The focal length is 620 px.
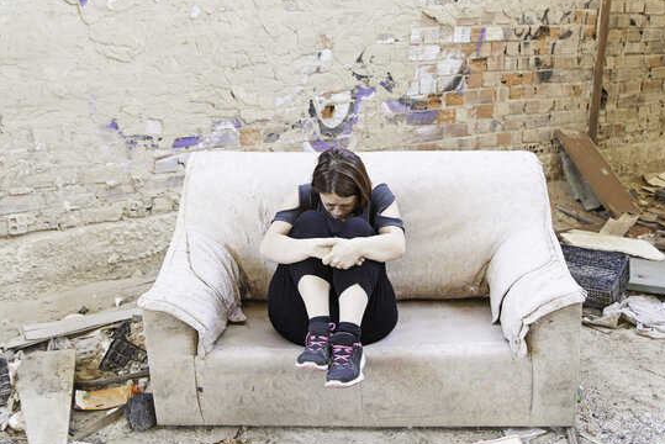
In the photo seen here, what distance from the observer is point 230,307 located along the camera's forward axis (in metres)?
2.79

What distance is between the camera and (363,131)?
15.1 ft

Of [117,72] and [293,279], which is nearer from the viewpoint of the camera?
[293,279]

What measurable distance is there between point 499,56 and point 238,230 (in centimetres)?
309

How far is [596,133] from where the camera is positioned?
601 cm

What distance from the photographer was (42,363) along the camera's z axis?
3.02 meters

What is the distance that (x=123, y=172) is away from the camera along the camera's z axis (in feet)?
12.7

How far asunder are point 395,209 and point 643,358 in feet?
5.13

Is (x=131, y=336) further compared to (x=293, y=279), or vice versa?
(x=131, y=336)

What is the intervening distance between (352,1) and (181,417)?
9.91 feet

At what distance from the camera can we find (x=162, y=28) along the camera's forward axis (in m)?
3.77

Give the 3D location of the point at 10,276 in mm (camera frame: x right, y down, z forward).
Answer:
(-1908, 325, 3660)

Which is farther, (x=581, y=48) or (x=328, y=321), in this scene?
(x=581, y=48)

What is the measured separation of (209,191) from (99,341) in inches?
43.3

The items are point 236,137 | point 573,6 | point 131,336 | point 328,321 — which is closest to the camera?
point 328,321

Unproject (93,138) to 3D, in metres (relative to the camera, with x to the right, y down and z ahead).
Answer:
(-1.44, -0.50, 3.72)

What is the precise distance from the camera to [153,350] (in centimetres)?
250

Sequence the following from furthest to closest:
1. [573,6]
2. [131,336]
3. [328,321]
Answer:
[573,6] → [131,336] → [328,321]

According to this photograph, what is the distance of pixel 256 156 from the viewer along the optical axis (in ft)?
10.2

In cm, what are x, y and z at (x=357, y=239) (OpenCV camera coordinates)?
(10, 7, 247)

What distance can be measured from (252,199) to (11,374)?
1424 mm

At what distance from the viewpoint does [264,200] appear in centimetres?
297

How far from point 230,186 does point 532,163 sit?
4.87ft
